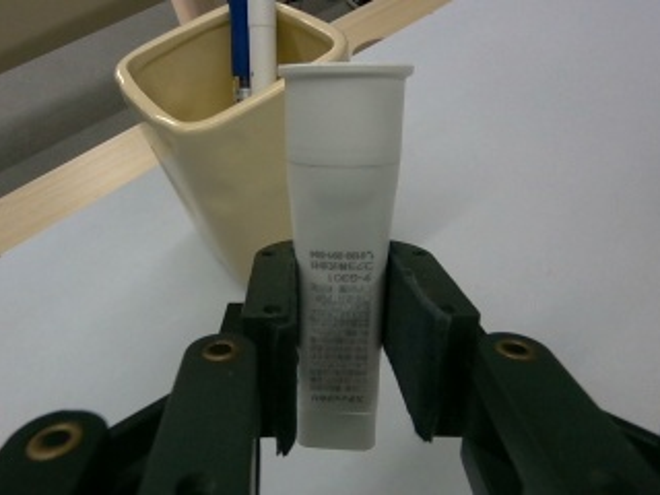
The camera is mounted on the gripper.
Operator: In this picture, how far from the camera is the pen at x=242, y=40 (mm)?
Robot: That's 211 mm.
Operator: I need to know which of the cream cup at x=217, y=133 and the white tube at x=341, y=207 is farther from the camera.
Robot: The cream cup is more distant.
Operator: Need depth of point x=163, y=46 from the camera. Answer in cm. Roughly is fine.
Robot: It's roughly 20 cm from the lens.
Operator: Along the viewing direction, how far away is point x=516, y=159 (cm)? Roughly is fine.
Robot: 29 cm from the camera.
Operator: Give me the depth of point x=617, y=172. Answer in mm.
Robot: Roughly 269 mm from the viewpoint.
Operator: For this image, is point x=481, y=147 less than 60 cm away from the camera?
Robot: yes
